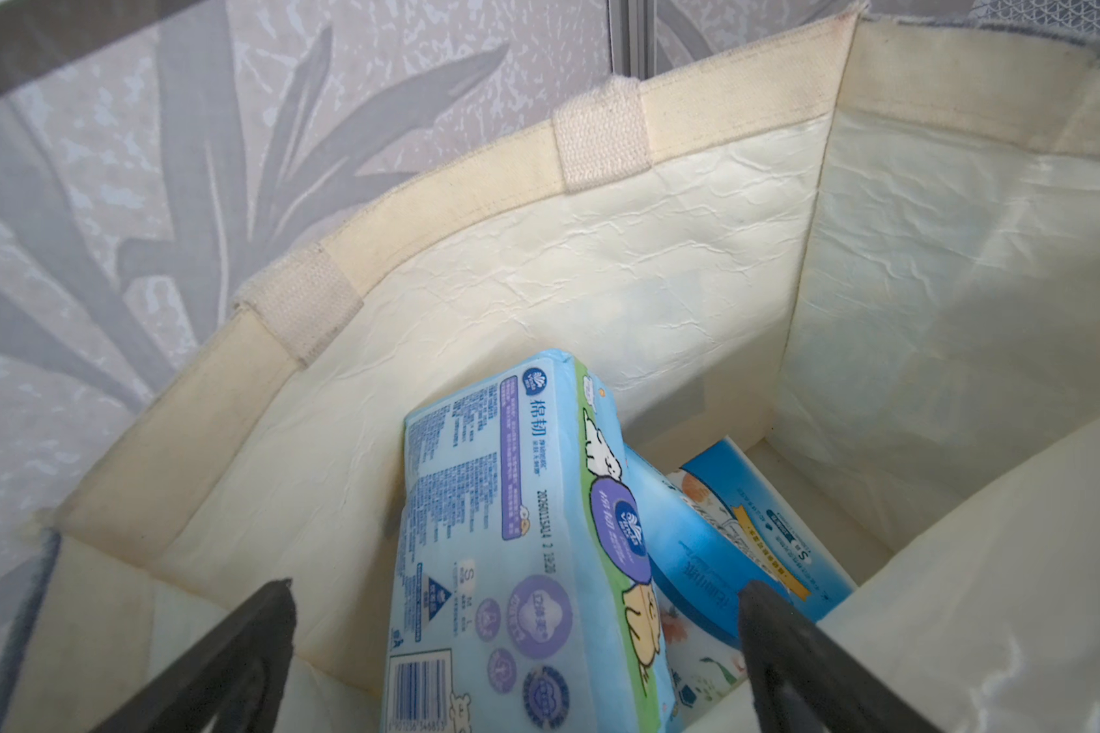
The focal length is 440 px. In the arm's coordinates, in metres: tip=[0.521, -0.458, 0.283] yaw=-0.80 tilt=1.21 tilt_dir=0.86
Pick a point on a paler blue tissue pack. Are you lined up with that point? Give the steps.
Paler blue tissue pack: pixel (506, 530)
Going straight down, the gripper lands at: (561, 655)
Gap right in the picture ≈ -0.018 m
Gap up in the picture ≈ 0.039 m
Picture right, in the arm's axes = (cos(yaw), sin(yaw)) = (cos(-0.80), sin(-0.80)) = (0.697, -0.717)
Picture up, in the arm's axes = (-sin(yaw), cos(yaw)) = (0.717, 0.697)
Move = gap right × picture right + gap up × picture up = -0.018 × (0.697, -0.717) + 0.039 × (0.717, 0.697) = (0.015, 0.040) m
Goal = tip + move = (0.521, -0.458) + (0.015, 0.040) = (0.536, -0.418) m
Distance to move = √(0.015² + 0.040²) = 0.043 m
Lined up (within 0.02 m)? 0.043 ≥ 0.02, so no
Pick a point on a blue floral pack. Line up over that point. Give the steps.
Blue floral pack: pixel (751, 530)
Going straight down, the gripper lands at: (561, 655)
Gap right in the picture ≈ 0.099 m
Gap up in the picture ≈ 0.077 m
Picture right, in the arm's axes = (cos(yaw), sin(yaw)) = (cos(-0.80), sin(-0.80)) = (0.697, -0.717)
Picture up, in the arm's axes = (-sin(yaw), cos(yaw)) = (0.717, 0.697)
Move = gap right × picture right + gap up × picture up = 0.099 × (0.697, -0.717) + 0.077 × (0.717, 0.697) = (0.124, -0.017) m
Goal = tip + move = (0.521, -0.458) + (0.124, -0.017) = (0.645, -0.475) m
Distance to move = √(0.124² + (-0.017)²) = 0.125 m
Lined up already (within 0.02 m)? 0.125 ≥ 0.02, so no
